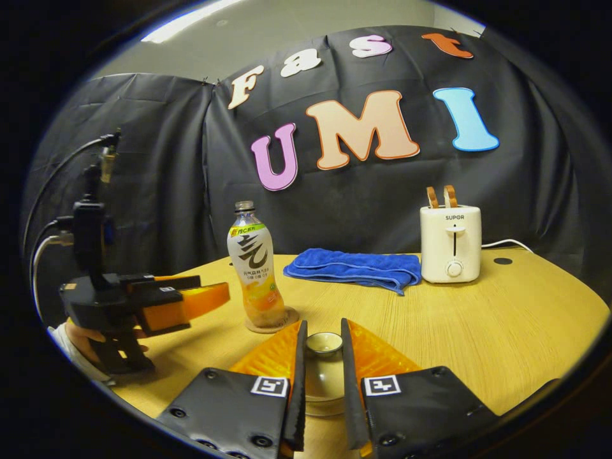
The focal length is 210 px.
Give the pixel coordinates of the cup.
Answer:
(324, 392)

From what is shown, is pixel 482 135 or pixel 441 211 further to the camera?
pixel 482 135

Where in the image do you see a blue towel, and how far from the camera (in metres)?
(354, 268), 0.429 metres

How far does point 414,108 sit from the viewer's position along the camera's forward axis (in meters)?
0.54

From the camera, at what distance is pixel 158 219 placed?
0.90 m

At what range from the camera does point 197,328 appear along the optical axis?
0.27m

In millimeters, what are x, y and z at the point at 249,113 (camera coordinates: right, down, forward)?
(-326, -718, 919)

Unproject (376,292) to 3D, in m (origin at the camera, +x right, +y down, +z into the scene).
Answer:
(0.130, 0.135, 0.347)

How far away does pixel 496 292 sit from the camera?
21.9 centimetres

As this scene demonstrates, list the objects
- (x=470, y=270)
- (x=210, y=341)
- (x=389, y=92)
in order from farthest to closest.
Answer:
1. (x=389, y=92)
2. (x=470, y=270)
3. (x=210, y=341)

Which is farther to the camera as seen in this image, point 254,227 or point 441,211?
point 441,211

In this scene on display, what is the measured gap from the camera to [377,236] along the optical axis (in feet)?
2.21

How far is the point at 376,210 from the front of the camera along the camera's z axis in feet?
2.15

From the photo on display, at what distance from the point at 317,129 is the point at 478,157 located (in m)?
0.60

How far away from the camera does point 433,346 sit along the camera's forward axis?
0.16 m

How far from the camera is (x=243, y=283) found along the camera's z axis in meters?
0.25

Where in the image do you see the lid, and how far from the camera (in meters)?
[324,343], 0.120 meters

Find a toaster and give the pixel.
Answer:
[450, 243]

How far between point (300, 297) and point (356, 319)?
134mm

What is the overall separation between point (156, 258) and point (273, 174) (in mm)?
782

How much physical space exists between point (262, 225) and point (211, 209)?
932 millimetres
